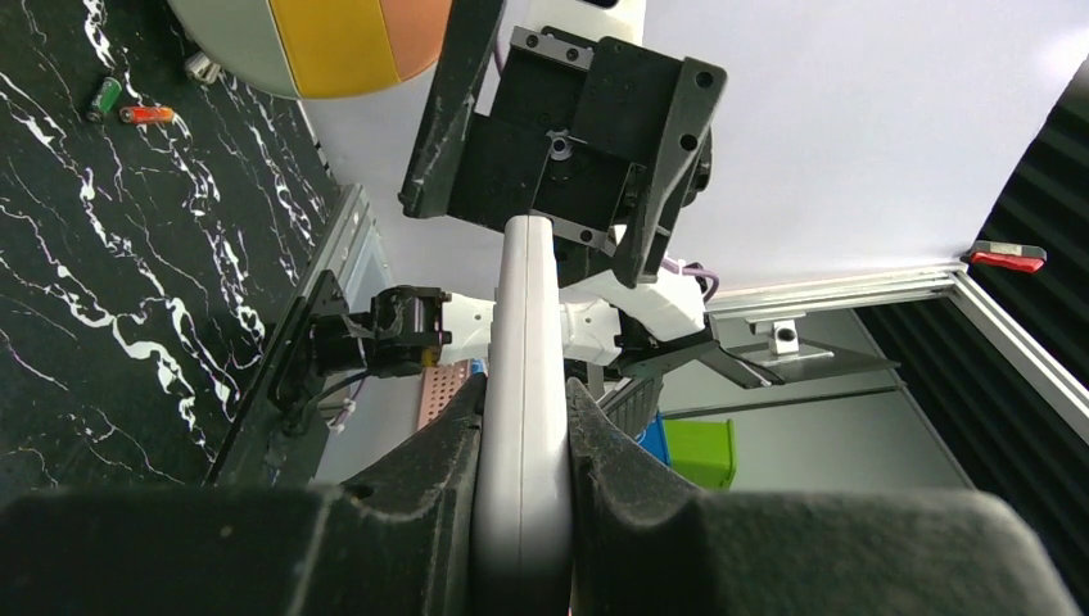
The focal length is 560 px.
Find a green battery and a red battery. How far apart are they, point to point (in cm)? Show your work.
Green battery: at (107, 95), depth ≈ 35.2 cm
Red battery: at (134, 114), depth ≈ 37.3 cm
Difference in the image plane ≈ 0.5 cm
Depth difference = 37.3 − 35.2 = 2.1 cm
Distance = √(difference in the image plane² + depth difference²) = √(0.5² + 2.1²) = 2.2 cm
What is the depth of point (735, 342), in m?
0.997
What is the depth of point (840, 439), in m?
3.149
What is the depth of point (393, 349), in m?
0.552
